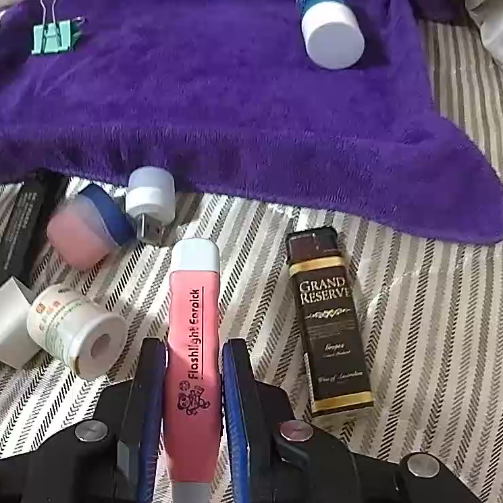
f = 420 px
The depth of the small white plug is 18.2cm.
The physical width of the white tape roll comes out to 2.6cm.
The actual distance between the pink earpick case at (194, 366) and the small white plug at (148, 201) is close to 9.1cm.
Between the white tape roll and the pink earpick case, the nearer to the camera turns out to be the pink earpick case.
